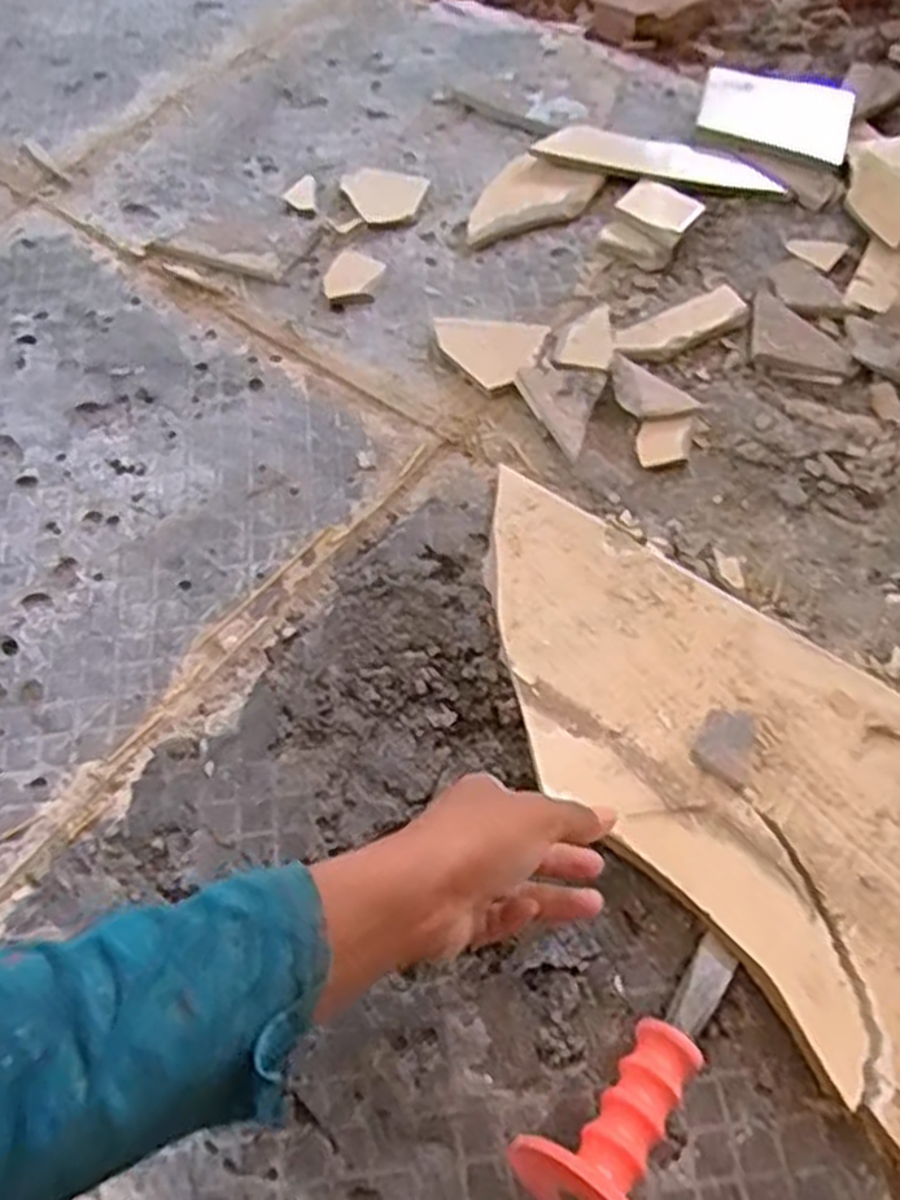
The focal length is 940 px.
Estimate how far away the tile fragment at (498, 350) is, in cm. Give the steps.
Opposite edges: (432, 324), (549, 333)
Actual size ≈ 9.2 cm
Size in pixels = √((549 − 432)² + (333 − 324)²) = 117 px
Distance = focal length × actual size / size in pixels = 940 × 9.2 / 117 = 73.9 cm
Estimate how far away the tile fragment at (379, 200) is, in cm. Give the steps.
Opposite edges: (339, 182), (425, 195)
Actual size ≈ 7.7 cm
Size in pixels = √((425 − 339)² + (195 − 182)²) = 87 px
Distance = focal length × actual size / size in pixels = 940 × 7.7 / 87 = 83.2 cm
